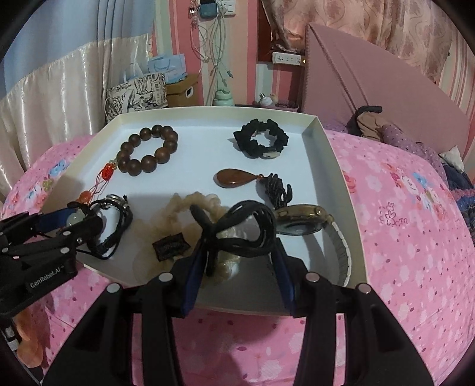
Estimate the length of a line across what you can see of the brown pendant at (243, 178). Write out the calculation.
Physical size: about 4.5 cm
Endpoints: (216, 178), (260, 178)
Size in pixels = 260 - 216 = 44 px
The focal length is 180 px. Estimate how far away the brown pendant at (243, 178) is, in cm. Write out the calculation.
Depth = focal length * physical size / size in pixels = 180 * 4.5 / 44 = 18.4 cm
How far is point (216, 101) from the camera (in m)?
0.87
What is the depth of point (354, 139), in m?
0.25
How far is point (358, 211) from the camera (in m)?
0.16
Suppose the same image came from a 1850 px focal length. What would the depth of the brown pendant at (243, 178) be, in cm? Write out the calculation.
Depth = focal length * physical size / size in pixels = 1850 * 4.5 / 44 = 189.2 cm
